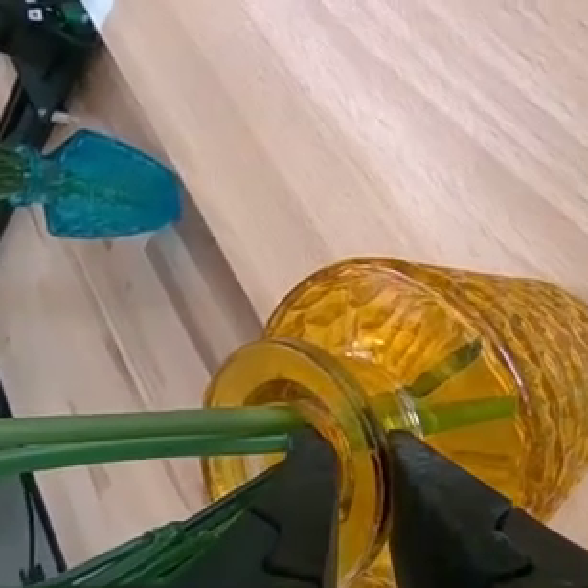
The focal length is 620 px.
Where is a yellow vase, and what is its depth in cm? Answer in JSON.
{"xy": [462, 357], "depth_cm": 12.8}
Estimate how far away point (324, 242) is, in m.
0.241
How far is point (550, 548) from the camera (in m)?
0.064
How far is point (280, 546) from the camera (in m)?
0.065
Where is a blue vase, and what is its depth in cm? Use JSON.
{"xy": [104, 190], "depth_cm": 48.3}
